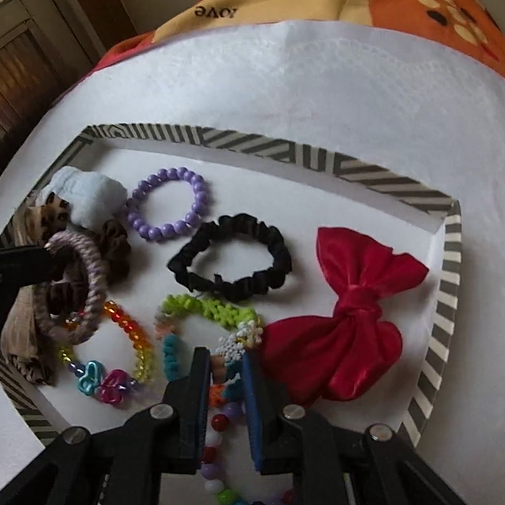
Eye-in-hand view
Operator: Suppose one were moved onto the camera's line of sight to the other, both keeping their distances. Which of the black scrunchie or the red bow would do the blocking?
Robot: the red bow
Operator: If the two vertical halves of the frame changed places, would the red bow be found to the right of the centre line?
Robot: no
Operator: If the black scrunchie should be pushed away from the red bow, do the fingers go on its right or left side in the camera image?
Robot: right
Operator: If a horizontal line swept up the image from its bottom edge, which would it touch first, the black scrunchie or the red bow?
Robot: the red bow
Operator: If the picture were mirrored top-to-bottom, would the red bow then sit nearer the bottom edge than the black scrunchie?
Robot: no
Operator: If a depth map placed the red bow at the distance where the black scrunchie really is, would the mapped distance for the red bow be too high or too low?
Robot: too high
